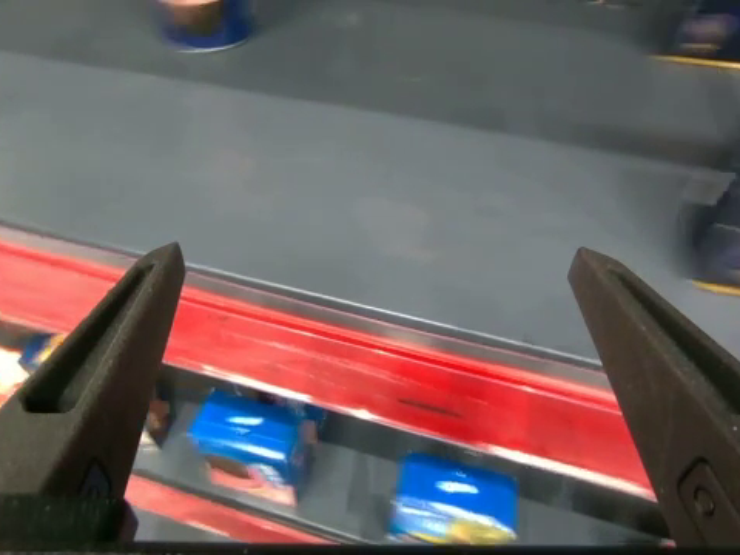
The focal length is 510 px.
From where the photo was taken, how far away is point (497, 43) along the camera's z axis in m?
0.30

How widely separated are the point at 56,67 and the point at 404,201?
0.22m

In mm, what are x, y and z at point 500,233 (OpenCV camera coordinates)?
(53, -18, 211)

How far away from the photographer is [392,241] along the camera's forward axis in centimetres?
20.6

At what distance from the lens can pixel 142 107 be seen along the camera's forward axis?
0.26 meters

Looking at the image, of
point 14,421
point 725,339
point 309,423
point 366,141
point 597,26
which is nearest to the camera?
point 14,421

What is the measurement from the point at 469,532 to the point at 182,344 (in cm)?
30.2

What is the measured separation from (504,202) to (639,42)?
175 millimetres

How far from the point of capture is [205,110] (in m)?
0.26

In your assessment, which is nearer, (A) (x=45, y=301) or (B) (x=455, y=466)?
(A) (x=45, y=301)

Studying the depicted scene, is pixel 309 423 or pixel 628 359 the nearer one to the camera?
pixel 628 359

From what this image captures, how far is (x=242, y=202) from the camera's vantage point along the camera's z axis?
0.22 meters

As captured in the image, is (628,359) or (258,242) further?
(258,242)

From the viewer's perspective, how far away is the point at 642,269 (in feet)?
0.66

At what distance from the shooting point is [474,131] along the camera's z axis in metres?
0.25

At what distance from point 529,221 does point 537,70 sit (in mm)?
119

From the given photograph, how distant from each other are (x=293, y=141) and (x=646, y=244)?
162 mm

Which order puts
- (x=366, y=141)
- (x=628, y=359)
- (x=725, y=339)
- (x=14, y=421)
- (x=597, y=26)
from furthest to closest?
(x=597, y=26)
(x=366, y=141)
(x=725, y=339)
(x=628, y=359)
(x=14, y=421)

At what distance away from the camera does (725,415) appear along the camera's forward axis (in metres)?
0.08

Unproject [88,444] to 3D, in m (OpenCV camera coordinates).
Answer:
(-0.041, 0.024, 0.071)

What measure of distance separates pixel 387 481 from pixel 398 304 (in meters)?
0.36

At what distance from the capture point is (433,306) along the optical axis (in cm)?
18.8

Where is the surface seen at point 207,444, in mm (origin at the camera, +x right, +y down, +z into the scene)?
(-132, 136, 402)
